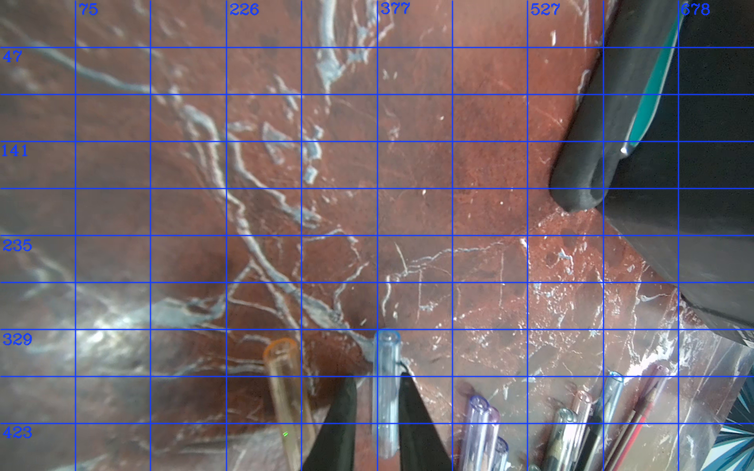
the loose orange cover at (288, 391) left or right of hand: left
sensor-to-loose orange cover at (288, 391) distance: 82mm
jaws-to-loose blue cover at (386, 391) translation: right: 4mm / down: 5mm / forward: 1mm
